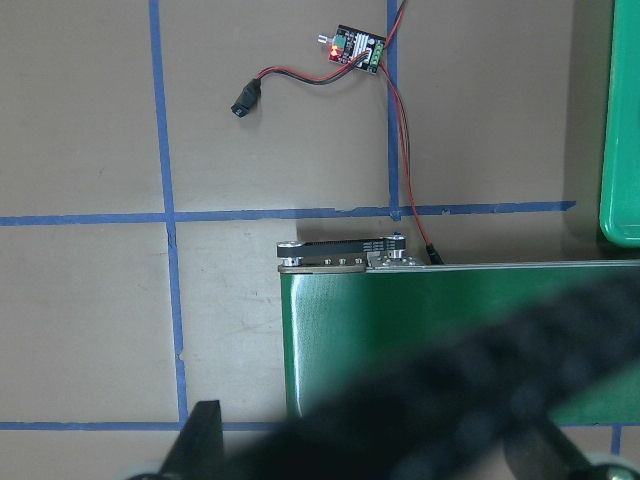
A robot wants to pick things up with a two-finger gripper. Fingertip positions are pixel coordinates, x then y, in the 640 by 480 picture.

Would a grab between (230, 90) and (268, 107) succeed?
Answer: Yes

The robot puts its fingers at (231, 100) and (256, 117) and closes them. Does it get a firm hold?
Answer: Yes

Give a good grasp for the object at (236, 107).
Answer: [[234, 89], [264, 109]]

